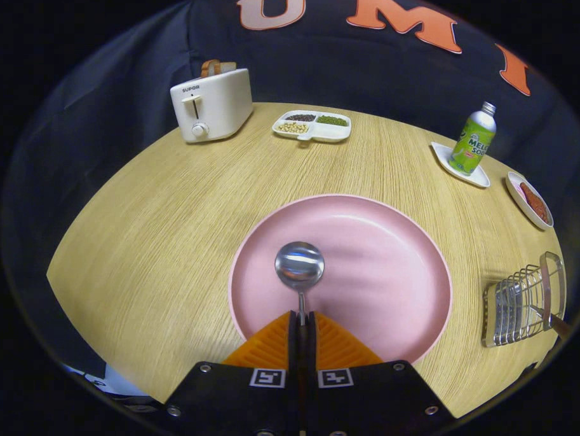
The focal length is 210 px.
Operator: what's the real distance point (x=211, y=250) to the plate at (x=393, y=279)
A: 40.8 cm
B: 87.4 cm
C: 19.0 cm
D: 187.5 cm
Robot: C
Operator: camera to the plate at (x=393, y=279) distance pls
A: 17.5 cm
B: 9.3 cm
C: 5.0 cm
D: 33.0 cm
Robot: A
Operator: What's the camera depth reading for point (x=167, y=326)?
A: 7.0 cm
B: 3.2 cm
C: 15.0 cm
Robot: C
